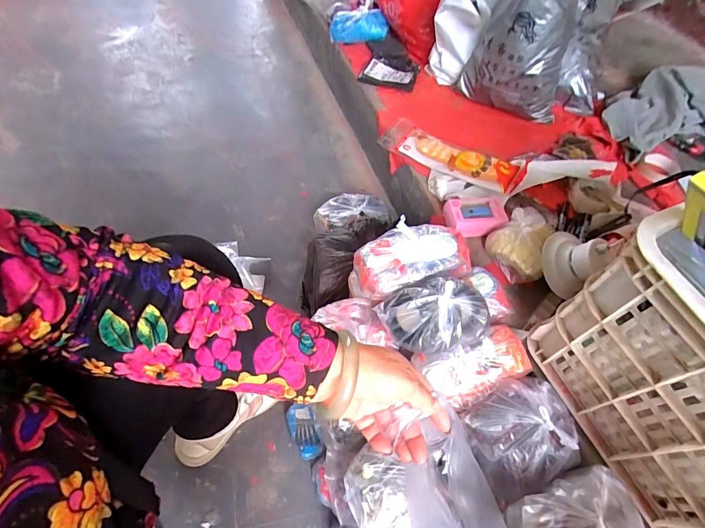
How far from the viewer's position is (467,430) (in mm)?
543

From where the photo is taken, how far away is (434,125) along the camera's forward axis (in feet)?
3.127

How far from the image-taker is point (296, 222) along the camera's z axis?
1.005m

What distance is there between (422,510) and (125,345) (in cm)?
40.9

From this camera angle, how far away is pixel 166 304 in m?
0.293

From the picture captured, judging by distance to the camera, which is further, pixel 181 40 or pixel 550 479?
pixel 181 40

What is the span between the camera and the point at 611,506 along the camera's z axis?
48.5 centimetres

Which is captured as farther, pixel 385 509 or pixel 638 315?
pixel 385 509

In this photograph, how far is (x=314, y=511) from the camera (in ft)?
2.134

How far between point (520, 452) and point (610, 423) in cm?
14.0

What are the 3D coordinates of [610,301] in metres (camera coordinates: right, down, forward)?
(0.300, 0.043, 0.442)

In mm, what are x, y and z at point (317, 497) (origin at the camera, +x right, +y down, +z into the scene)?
(-61, 405, 658)

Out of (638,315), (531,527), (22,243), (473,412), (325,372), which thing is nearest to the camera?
(22,243)

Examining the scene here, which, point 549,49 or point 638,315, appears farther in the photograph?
point 549,49

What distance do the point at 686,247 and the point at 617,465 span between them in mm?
334

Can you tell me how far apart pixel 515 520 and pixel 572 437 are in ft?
0.435

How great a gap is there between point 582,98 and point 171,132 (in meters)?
1.191

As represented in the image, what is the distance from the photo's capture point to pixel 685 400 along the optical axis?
15.91 inches

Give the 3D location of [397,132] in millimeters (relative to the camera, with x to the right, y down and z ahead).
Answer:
(107, -313, 906)

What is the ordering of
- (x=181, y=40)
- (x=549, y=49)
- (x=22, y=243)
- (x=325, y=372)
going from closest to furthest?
(x=22, y=243) < (x=325, y=372) < (x=549, y=49) < (x=181, y=40)

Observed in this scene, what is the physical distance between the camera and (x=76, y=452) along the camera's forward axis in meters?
0.228

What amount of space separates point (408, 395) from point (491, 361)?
30.4cm

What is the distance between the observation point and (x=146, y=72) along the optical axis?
4.599ft
